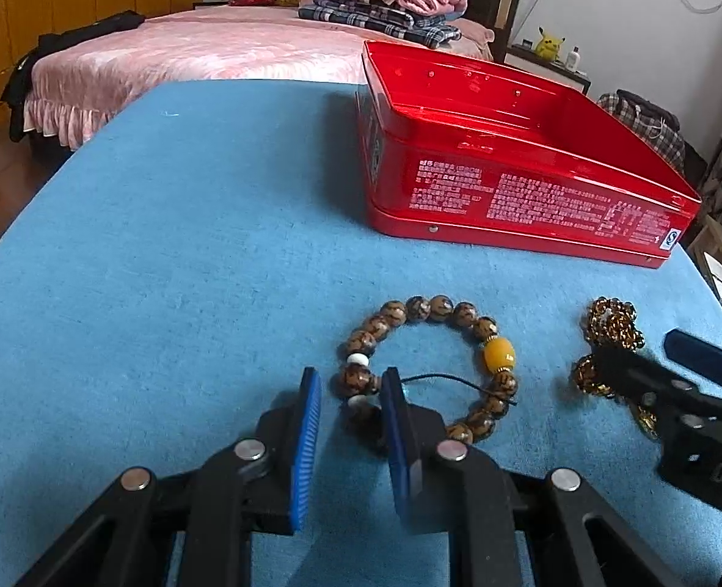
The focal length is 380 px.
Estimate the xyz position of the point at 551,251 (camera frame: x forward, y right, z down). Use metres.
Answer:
(0.209, 0.117, -0.025)

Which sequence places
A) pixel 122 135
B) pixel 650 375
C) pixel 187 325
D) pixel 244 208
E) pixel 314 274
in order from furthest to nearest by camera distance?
pixel 122 135
pixel 244 208
pixel 314 274
pixel 187 325
pixel 650 375

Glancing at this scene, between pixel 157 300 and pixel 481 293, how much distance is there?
0.498 feet

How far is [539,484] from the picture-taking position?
0.228ft

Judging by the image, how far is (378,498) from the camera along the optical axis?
108 mm

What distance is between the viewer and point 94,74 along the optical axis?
67.4cm

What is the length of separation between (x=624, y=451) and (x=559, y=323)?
0.073 meters

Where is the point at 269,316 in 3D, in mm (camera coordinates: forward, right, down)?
(152, -38, 10)

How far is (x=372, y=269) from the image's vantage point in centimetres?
18.0

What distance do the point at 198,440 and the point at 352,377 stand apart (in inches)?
2.31

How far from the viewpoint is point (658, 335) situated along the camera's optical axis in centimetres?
17.7

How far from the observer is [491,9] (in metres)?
1.645

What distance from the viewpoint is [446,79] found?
0.327 metres

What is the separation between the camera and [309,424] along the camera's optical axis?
0.090 metres

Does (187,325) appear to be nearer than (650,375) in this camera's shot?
No

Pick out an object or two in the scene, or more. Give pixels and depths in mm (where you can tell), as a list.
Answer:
- bench (164,255): 167 mm
- bracelet (430,371)

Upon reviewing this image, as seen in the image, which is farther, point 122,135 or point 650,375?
point 122,135

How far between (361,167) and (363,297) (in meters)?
0.113
